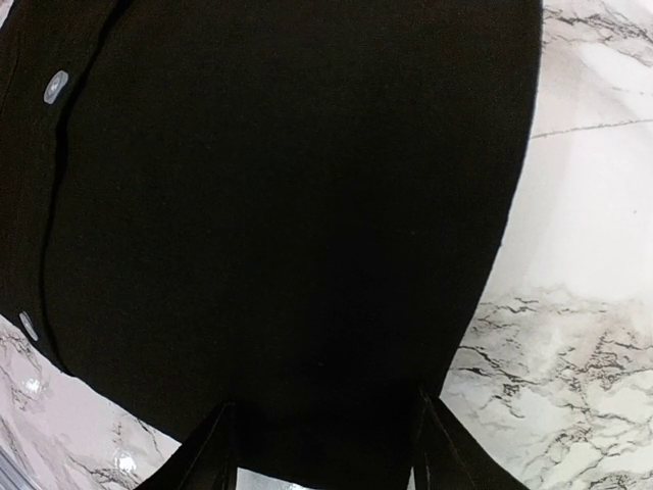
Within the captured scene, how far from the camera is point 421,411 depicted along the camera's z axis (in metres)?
0.09

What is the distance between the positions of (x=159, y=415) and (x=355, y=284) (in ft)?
0.28

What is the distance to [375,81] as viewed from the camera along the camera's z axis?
8.8 centimetres

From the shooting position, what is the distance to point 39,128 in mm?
121

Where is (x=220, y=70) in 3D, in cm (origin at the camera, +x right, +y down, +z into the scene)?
(-3.0, -5.3, 9.7)

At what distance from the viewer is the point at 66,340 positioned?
0.373 ft

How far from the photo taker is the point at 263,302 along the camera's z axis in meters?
0.10

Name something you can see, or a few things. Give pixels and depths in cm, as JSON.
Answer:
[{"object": "black cloth", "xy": [286, 204], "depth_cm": 9.3}]

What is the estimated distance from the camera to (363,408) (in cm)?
9.2

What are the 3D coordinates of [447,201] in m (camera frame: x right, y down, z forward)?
(0.034, -0.011, 0.087)

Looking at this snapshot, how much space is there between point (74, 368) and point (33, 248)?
0.06 meters

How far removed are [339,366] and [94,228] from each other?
0.10 metres

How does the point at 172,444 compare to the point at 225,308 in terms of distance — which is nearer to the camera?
the point at 225,308

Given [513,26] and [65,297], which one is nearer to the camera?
[513,26]

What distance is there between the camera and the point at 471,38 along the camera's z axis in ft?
0.27

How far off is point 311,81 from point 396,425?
0.10m

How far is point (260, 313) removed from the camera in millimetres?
95
